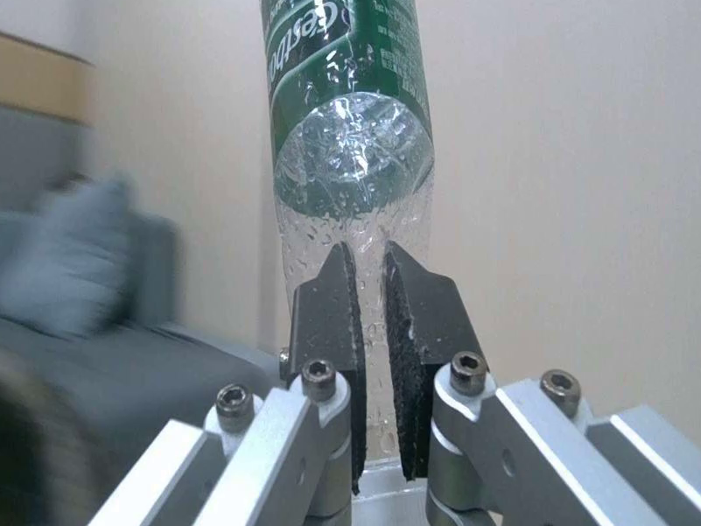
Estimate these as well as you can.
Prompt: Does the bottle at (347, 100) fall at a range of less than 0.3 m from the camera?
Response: Yes.

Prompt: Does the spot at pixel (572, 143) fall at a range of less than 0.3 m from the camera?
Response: No.

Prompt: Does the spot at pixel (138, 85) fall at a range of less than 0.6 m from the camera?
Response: No.

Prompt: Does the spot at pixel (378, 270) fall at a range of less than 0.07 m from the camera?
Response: No.

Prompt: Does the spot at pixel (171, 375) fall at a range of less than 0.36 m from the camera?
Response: No.

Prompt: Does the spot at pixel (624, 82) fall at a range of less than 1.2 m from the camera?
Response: Yes.

